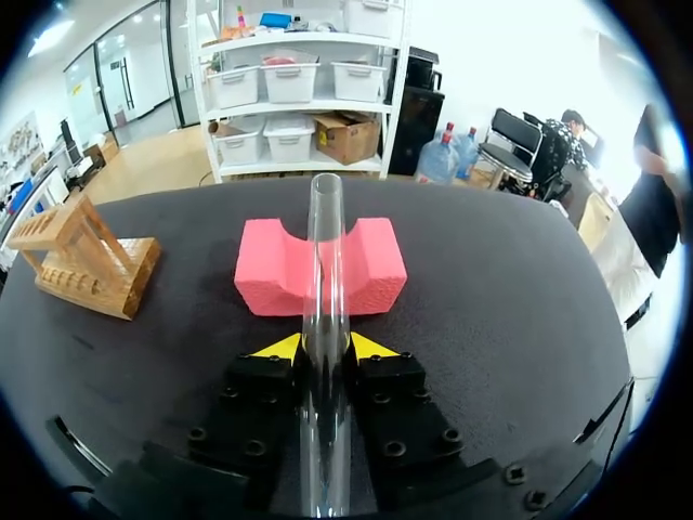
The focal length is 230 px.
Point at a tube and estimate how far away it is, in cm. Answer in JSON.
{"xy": [326, 412], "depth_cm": 8.2}
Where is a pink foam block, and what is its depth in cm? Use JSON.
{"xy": [273, 265], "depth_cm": 10.5}
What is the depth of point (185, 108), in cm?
231.7
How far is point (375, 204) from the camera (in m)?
0.198
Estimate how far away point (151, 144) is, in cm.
217.0
